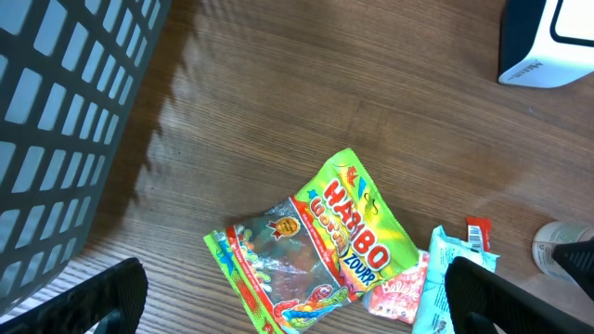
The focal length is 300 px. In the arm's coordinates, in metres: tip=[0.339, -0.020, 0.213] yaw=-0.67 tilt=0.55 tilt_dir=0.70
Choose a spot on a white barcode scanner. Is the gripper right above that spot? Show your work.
White barcode scanner: at (548, 26)
Spot straight below the gripper: (271, 217)
Gap right in the picture ≈ 0.272 m
Gap up in the picture ≈ 0.193 m
Picture right, in the arm's axes = (cos(yaw), sin(yaw)) = (cos(-0.67), sin(-0.67)) = (0.784, -0.621)
Picture up, in the arm's axes = (-sin(yaw), cos(yaw)) = (0.621, 0.784)
Move = gap right * picture right + gap up * picture up = 0.272 * (0.784, -0.621) + 0.193 * (0.621, 0.784) = (0.333, -0.018) m
Goal = tip + move = (0.339, -0.020) + (0.333, -0.018) = (0.672, -0.038) m
Distance to move = sqrt(0.333^2 + (-0.018)^2) = 0.333 m
Lined up (within 0.02 m)? 0.333 >= 0.02, so no
